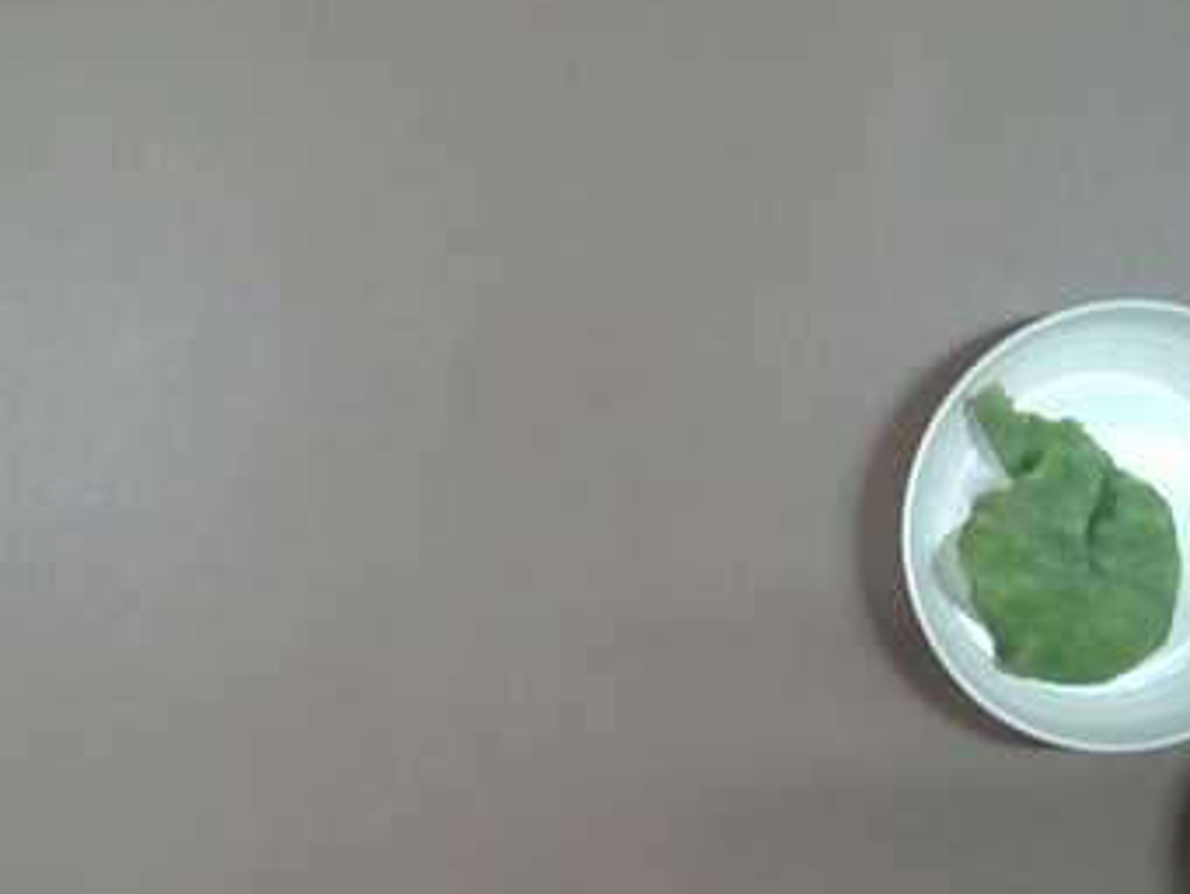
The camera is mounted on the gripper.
the wrinkly green lettuce width (centimetres) = 10
the wrinkly green lettuce depth from viewpoint (centimetres) = 59
